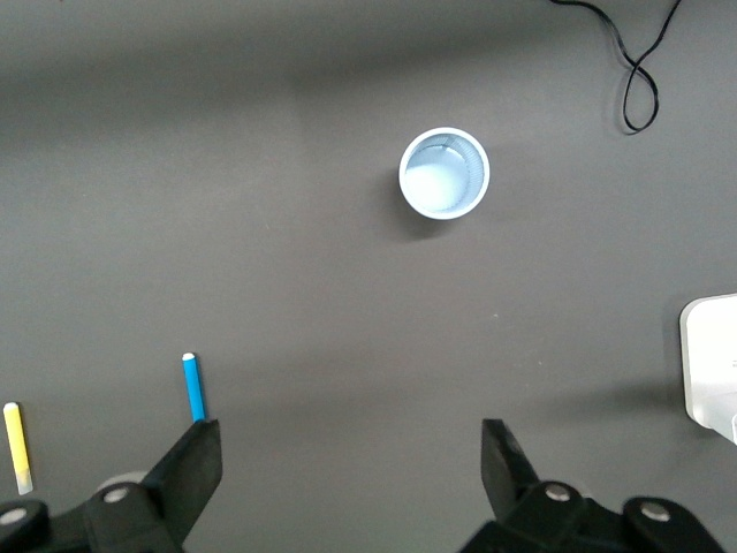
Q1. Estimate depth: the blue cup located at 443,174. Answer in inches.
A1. 20.8 inches

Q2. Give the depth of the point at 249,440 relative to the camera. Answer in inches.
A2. 23.7 inches

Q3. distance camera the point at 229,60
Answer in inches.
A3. 21.0 inches

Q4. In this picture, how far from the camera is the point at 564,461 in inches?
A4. 23.2 inches

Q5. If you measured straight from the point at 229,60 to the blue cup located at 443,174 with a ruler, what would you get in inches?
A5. 11.5 inches

